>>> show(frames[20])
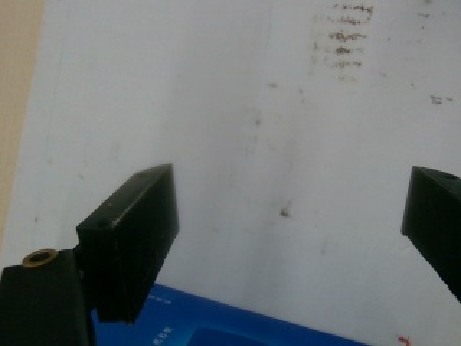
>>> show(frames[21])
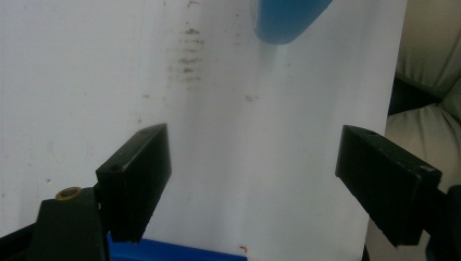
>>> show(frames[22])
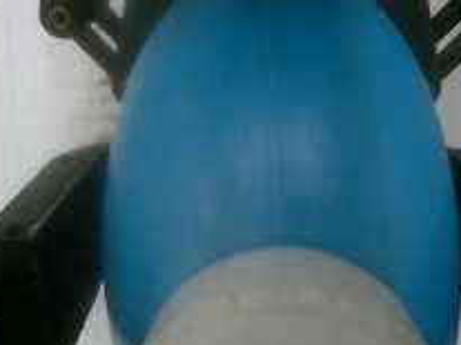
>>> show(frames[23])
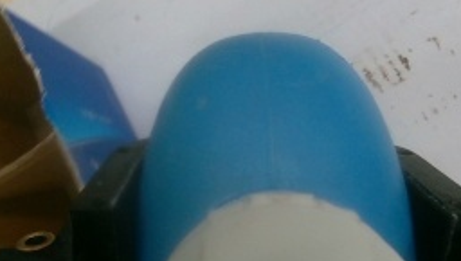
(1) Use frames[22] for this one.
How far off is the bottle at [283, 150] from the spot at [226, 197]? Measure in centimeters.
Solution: approx. 1.1 centimetres
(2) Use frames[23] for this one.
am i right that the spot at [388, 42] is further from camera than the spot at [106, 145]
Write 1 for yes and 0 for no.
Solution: 1
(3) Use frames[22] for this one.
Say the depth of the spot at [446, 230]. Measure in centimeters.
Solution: approx. 7.7 centimetres
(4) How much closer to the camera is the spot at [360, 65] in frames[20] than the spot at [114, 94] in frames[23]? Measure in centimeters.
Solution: 16.1 centimetres
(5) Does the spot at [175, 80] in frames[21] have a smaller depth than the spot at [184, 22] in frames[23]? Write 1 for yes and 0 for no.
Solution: 1
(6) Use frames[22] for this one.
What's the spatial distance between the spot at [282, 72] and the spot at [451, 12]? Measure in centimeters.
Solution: approx. 5.7 centimetres
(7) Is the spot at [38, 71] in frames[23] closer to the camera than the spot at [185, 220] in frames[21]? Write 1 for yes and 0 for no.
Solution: 1
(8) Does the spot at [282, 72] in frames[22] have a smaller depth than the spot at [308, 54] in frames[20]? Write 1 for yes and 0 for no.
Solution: 1
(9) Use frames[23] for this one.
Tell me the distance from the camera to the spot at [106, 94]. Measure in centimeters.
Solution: approx. 36.8 centimetres
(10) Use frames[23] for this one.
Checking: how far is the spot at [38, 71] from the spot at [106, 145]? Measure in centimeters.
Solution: approx. 7.7 centimetres
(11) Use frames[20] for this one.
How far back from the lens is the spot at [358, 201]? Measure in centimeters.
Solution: approx. 23.4 centimetres
